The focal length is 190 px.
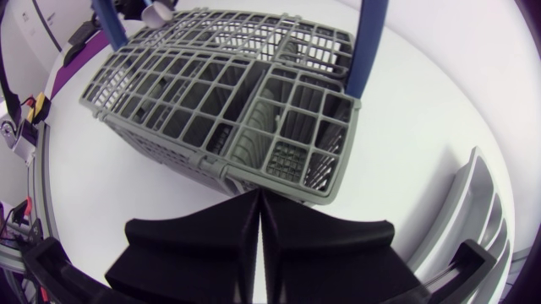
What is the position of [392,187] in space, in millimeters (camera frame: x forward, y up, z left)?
(192, -56, -159)

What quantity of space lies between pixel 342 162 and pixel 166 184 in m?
0.191

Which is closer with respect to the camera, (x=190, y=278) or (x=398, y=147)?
(x=190, y=278)

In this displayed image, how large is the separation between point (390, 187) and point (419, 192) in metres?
0.053

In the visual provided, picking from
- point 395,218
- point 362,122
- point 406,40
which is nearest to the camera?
point 395,218

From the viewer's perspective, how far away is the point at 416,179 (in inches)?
7.64

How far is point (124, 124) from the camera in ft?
0.374

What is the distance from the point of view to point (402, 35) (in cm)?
37.2

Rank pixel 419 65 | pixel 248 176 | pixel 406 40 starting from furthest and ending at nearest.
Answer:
pixel 406 40, pixel 419 65, pixel 248 176

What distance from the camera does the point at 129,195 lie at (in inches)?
7.61

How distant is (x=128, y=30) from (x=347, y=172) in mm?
666

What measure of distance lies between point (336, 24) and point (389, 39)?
0.143m

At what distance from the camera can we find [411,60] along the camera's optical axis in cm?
31.4

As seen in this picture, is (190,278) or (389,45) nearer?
(190,278)

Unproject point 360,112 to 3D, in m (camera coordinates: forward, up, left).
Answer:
(0.243, 0.041, -0.137)

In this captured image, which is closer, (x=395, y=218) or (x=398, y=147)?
(x=395, y=218)

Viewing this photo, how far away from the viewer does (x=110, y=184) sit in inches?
7.83

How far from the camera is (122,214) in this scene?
18.1cm

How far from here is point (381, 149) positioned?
0.710 ft

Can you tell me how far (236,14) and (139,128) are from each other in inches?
5.60

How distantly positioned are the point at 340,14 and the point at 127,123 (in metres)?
0.519

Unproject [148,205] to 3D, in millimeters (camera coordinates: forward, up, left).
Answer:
(188, -75, 134)

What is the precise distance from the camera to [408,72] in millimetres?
292
